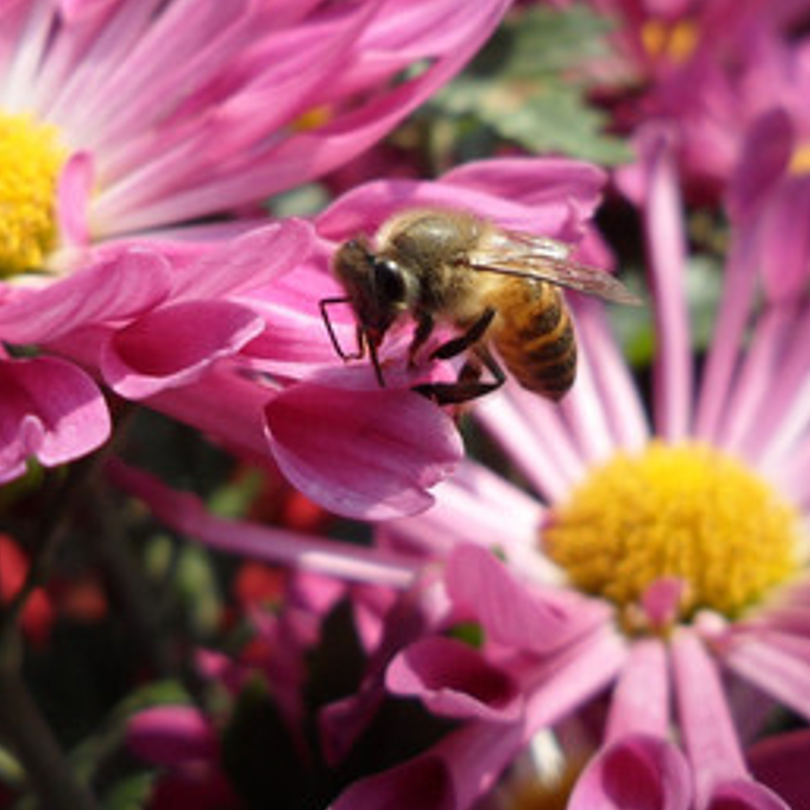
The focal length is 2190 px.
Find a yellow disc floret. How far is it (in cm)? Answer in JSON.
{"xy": [676, 534], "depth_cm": 11.0}
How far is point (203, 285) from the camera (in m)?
0.082
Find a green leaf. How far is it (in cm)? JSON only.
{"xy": [534, 89], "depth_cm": 12.2}
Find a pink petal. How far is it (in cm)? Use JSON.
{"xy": [480, 193], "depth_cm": 9.1}
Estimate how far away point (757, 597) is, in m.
0.110
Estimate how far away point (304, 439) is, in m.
0.084
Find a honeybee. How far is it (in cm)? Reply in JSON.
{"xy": [468, 300], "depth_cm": 9.9}
